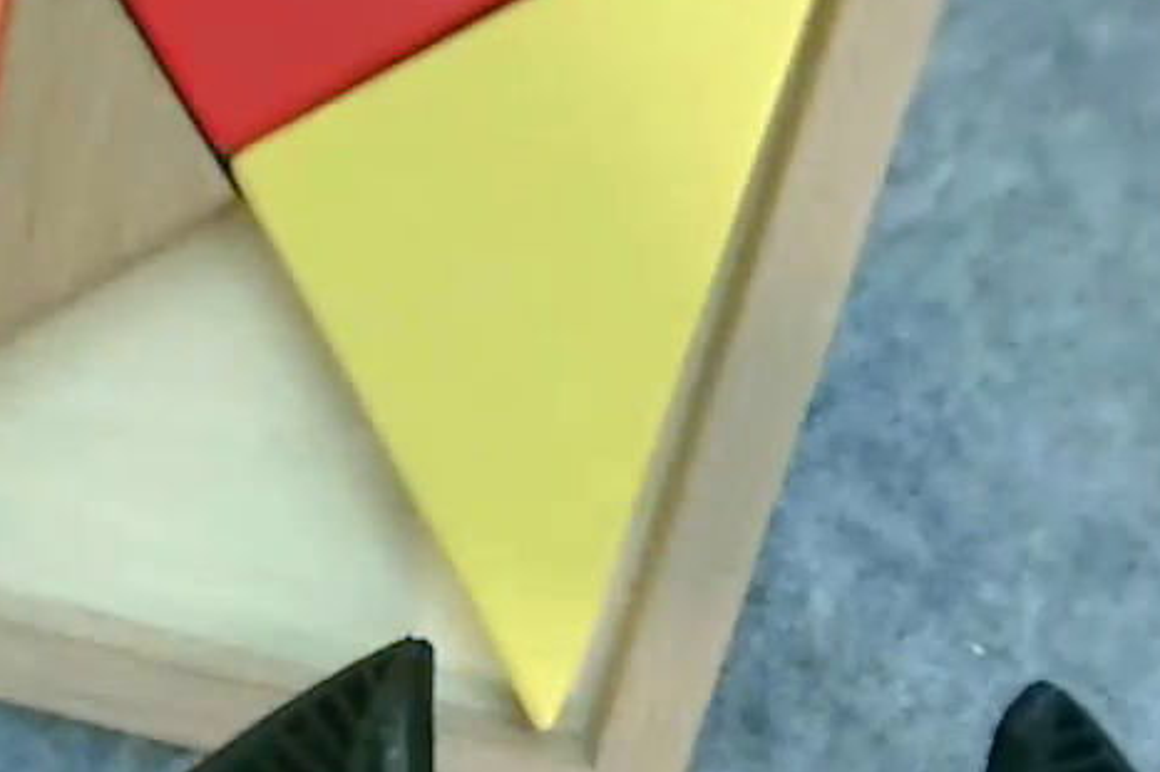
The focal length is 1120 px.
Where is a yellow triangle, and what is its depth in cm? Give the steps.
Position in the image: (498, 224)
Opposite edges: (258, 143), (704, 298)
Size in pixels = sqrt((704 - 258)^2 + (298 - 143)^2) = 472 px
Real size: about 4.7 cm
Depth = focal length * real size / size in pixels = 1120 * 4.7 / 472 = 11.2 cm
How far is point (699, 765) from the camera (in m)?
0.133
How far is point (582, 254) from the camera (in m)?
0.113
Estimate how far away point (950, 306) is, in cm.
12.2
